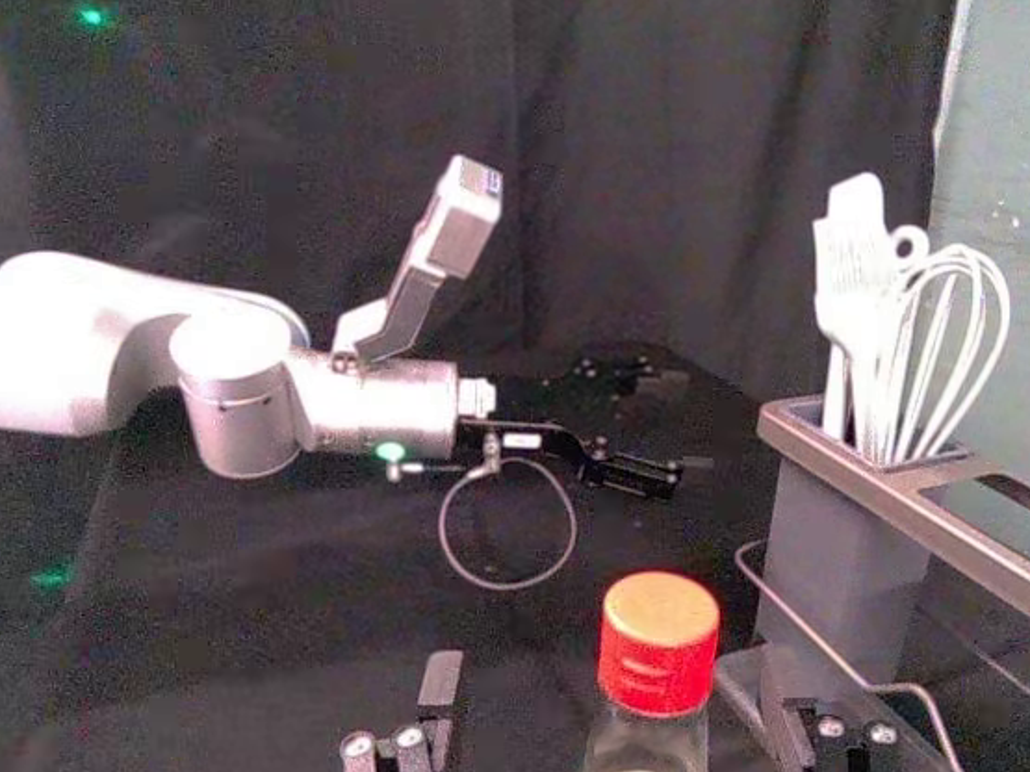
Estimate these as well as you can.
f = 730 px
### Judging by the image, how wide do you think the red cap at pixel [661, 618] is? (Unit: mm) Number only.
27

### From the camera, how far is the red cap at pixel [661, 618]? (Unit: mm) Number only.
177

